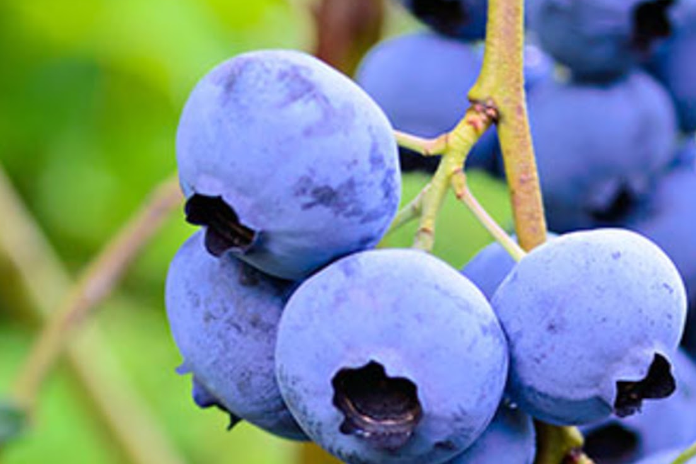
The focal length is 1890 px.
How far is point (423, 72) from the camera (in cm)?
17.9
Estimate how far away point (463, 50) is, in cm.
18.3
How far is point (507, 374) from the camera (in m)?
0.136
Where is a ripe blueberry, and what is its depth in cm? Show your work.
Location: (391, 358)
Opposite edges: (278, 330), (502, 388)
Apparent span = √((502 - 278)² + (388 - 330)²) = 231 px
Physical span ≈ 1.6 cm
Distance from the camera = focal length × physical span / apparent span = 1890 × 1.6 / 231 = 13.1 cm
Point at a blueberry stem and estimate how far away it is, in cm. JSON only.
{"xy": [484, 215], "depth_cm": 13.9}
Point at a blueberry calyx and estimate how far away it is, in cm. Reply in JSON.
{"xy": [376, 405], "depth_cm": 13.3}
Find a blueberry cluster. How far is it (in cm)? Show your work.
Location: (388, 309)
Opposite edges: (181, 185), (638, 406)
Apparent span = √((638 - 181)² + (406 - 185)²) = 508 px
Physical span ≈ 3.5 cm
Distance from the camera = focal length × physical span / apparent span = 1890 × 3.5 / 508 = 13.0 cm
